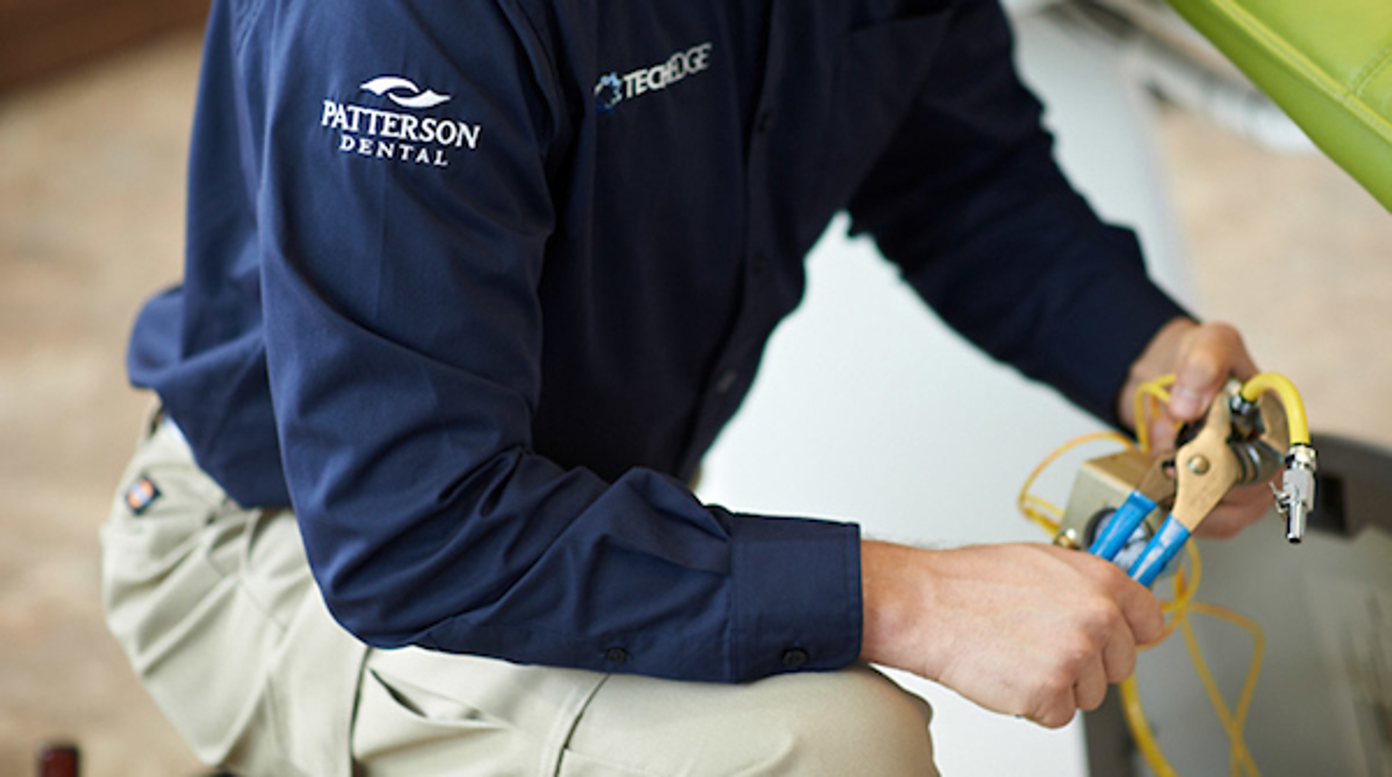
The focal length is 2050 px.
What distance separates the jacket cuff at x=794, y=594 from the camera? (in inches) 48.2 inches
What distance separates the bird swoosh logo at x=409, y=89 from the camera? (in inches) 45.4 inches
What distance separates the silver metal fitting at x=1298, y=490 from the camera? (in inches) 48.0 inches
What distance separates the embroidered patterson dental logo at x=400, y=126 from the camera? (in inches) 45.3 inches
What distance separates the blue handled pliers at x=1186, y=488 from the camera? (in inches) 52.0 inches
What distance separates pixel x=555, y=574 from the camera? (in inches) 47.4 inches
